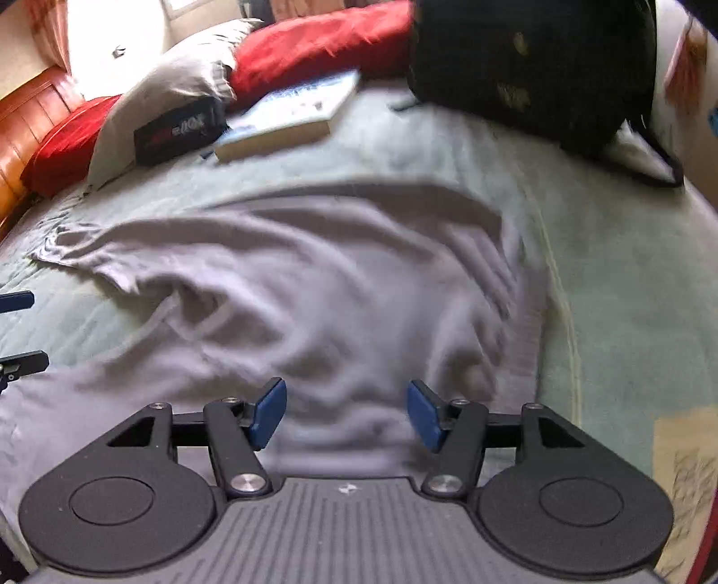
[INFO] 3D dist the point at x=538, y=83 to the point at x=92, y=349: 58.2 cm
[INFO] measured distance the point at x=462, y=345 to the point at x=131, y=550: 20.2 cm
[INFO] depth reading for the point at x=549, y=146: 33.0 cm
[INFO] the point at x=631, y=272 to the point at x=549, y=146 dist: 19.1 cm
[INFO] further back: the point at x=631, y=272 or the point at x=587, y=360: The point at x=631, y=272
